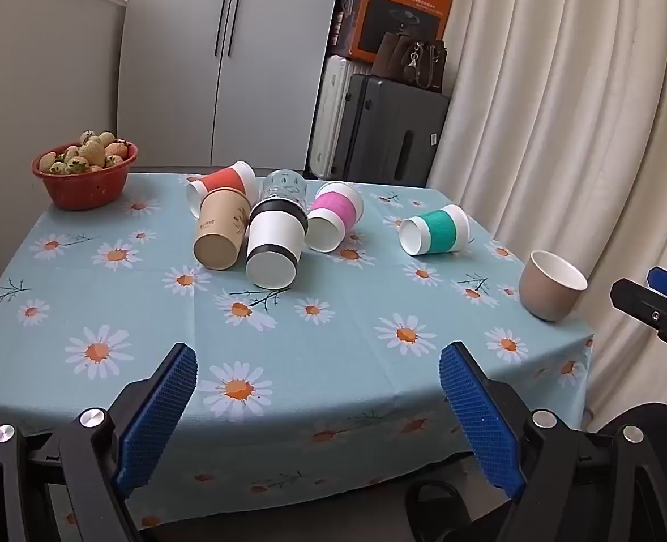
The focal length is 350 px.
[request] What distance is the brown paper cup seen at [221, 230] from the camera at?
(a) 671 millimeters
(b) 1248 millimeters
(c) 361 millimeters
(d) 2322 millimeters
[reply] c
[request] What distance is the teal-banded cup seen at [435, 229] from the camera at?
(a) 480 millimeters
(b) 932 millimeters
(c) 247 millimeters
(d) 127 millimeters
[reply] a
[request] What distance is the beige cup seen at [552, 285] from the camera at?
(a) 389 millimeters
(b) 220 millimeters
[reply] a
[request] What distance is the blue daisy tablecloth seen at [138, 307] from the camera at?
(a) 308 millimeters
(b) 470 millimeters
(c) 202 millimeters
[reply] a
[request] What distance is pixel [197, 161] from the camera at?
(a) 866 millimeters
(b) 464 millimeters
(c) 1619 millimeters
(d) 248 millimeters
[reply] c
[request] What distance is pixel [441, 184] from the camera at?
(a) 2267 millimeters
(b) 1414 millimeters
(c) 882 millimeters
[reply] b
